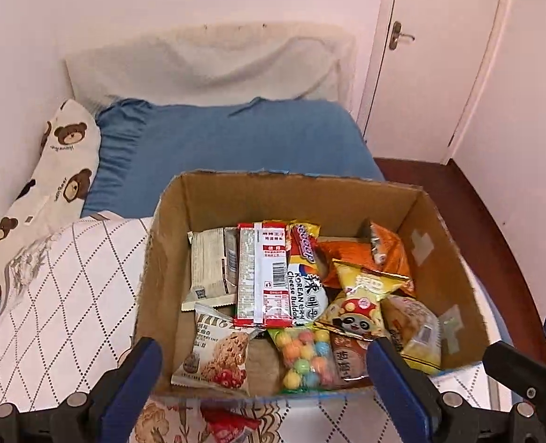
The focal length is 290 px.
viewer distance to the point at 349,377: 27 cm
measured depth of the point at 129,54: 120 cm
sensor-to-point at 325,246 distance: 39 cm
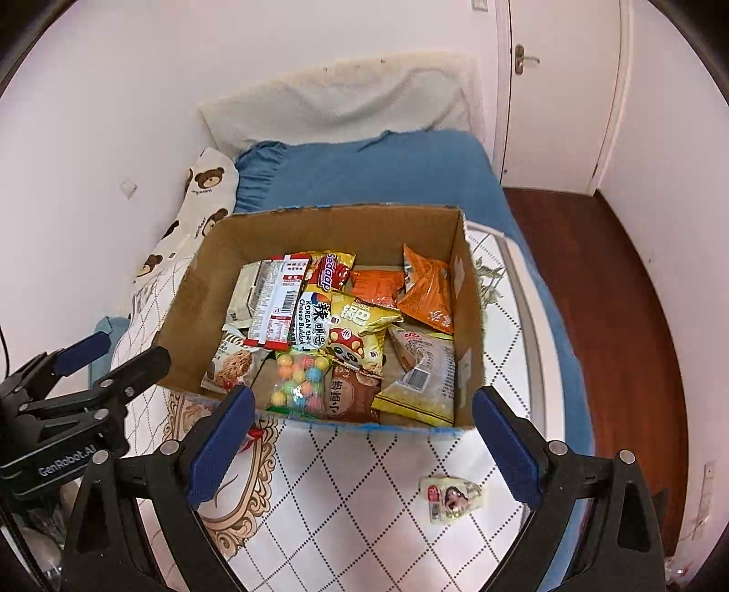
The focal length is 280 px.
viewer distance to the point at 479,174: 103 cm
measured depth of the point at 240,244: 40 cm
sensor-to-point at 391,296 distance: 34 cm
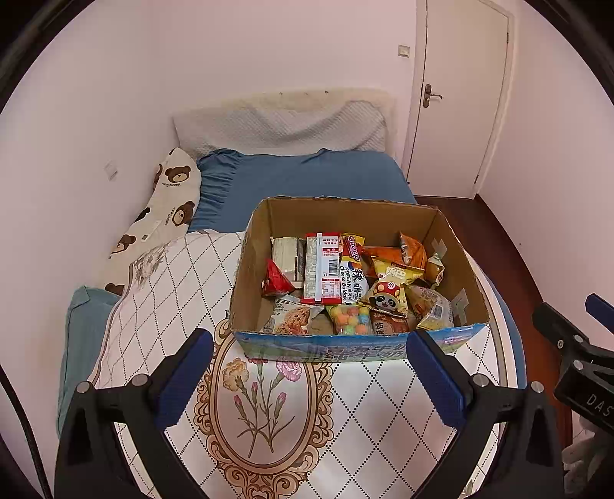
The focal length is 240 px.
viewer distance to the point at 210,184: 132 cm
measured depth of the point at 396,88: 120 cm
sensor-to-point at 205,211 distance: 116 cm
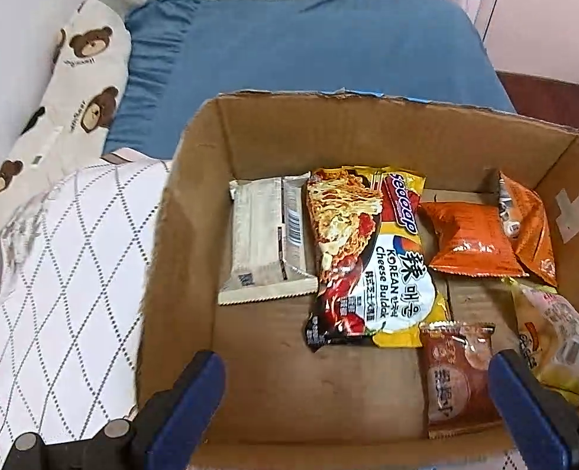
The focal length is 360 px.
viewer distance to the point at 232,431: 25 cm
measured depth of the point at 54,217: 37 cm
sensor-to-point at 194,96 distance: 97 cm
